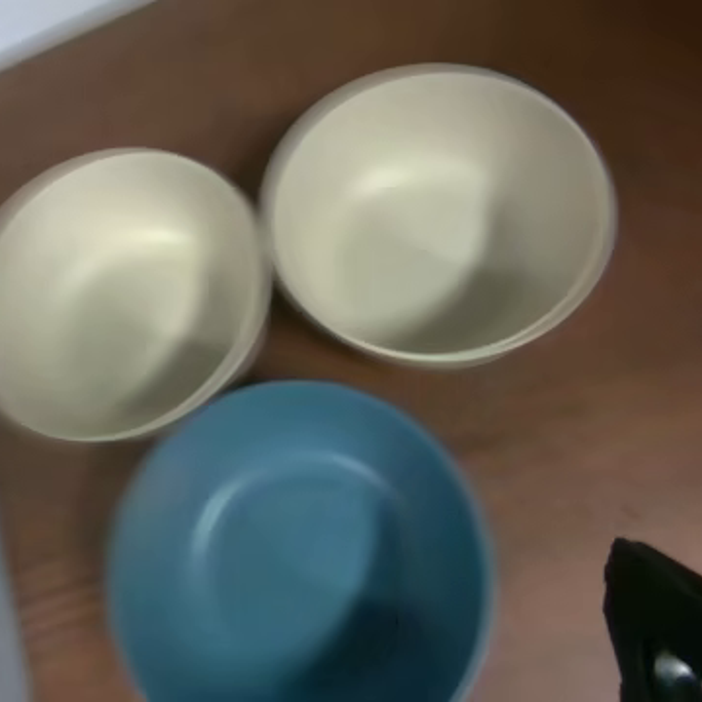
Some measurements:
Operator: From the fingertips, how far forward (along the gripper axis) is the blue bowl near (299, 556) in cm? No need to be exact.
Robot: 19 cm
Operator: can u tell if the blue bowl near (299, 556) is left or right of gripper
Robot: right
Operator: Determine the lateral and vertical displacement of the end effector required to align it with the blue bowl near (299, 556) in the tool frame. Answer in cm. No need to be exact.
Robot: 2 cm right / 17 cm down
